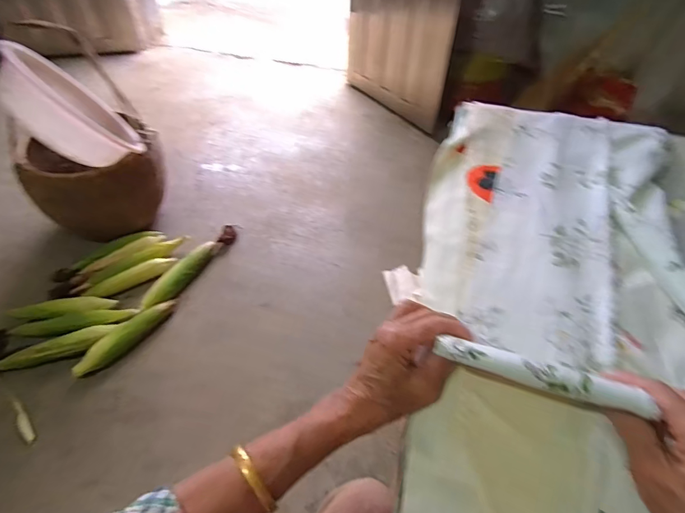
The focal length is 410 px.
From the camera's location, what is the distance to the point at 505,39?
5.984 feet

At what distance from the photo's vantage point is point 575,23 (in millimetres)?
1761

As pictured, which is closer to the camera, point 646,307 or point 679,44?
point 646,307

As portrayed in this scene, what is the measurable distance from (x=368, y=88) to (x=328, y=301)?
1292 mm

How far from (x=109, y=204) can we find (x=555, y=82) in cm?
169.7

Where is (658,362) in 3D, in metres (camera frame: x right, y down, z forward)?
(0.279, 0.094, 0.361)

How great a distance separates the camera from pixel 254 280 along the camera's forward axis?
1252 millimetres

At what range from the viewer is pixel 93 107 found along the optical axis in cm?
108.2

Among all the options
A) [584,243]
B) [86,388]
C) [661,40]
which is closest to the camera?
[584,243]

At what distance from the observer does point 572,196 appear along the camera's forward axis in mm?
514

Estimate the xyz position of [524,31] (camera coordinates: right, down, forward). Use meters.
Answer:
(0.801, -0.988, 1.800)

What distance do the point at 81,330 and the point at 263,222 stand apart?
0.623 metres

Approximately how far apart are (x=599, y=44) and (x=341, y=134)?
3.816 feet

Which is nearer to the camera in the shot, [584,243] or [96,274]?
[584,243]

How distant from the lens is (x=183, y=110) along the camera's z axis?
5.795ft

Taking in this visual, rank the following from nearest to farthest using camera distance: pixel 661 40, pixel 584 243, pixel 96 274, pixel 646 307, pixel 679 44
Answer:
pixel 646 307 < pixel 584 243 < pixel 96 274 < pixel 679 44 < pixel 661 40

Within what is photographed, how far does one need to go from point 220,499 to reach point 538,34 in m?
2.144

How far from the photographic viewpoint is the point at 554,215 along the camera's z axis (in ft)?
1.614

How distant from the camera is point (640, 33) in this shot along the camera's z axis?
1665 mm

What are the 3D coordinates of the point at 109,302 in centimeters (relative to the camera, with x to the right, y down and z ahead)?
(-64.6, 12.6, 113.5)

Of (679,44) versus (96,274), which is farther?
(679,44)

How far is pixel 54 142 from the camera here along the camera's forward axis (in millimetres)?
945

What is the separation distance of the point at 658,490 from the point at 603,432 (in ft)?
0.200
